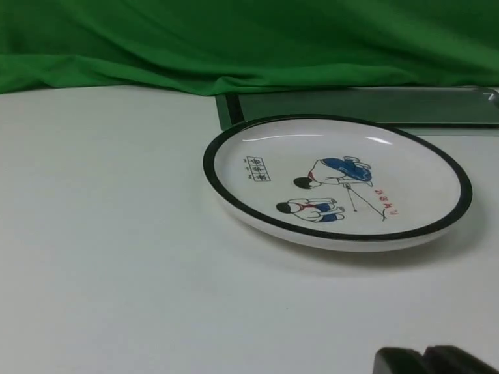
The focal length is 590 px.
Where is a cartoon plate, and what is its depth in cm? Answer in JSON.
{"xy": [337, 183], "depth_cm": 45.0}
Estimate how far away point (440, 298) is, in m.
0.352
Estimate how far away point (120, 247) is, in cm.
38.6
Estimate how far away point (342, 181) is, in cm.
45.2
